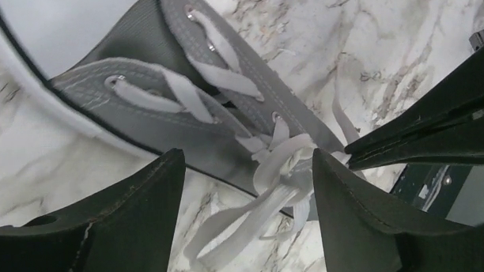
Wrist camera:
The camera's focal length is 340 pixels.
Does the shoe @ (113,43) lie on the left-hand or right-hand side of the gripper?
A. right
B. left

B

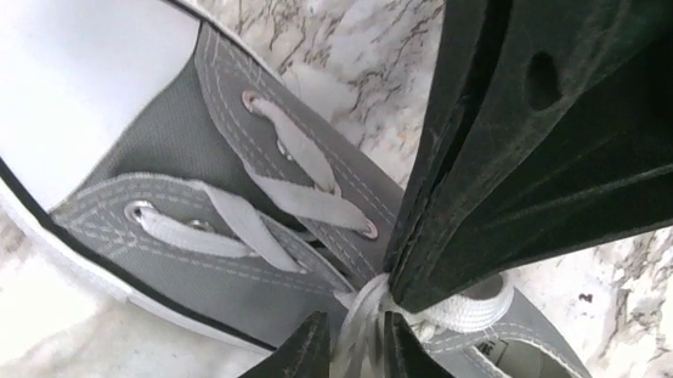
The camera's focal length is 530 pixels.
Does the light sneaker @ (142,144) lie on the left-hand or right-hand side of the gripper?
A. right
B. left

B

